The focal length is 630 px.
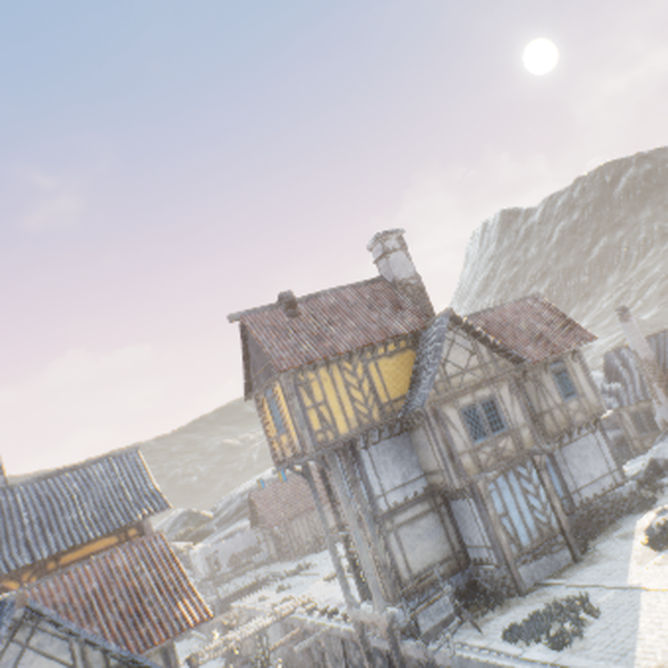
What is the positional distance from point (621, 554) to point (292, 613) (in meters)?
18.0

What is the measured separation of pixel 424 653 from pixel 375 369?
31.2ft

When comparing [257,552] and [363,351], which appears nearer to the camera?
[363,351]

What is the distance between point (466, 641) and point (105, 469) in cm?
1657

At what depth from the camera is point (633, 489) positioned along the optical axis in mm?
26526

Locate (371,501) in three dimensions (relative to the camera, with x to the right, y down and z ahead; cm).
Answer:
(152, 597, 2384)

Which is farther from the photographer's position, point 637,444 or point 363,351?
point 637,444

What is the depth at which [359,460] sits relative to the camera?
24.1 metres

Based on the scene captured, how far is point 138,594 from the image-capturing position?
2211cm

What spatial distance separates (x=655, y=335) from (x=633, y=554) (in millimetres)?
17738

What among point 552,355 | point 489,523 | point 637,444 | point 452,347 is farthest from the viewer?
point 637,444

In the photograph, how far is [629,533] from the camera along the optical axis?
77.6ft

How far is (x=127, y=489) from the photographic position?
28121mm

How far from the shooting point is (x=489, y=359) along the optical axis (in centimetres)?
2444

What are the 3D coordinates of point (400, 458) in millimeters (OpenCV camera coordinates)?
(2717, 4642, 24774)

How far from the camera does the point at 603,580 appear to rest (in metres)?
20.3

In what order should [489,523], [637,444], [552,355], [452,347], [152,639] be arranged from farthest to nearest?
[637,444]
[552,355]
[452,347]
[489,523]
[152,639]

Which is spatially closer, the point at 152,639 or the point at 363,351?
the point at 152,639

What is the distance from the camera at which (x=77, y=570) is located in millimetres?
22443

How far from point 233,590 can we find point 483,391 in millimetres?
32928

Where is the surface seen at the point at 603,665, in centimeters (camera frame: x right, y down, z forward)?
(629, 752, 1499)

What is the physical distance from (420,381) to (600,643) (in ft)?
34.1

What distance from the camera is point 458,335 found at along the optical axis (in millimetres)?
24317
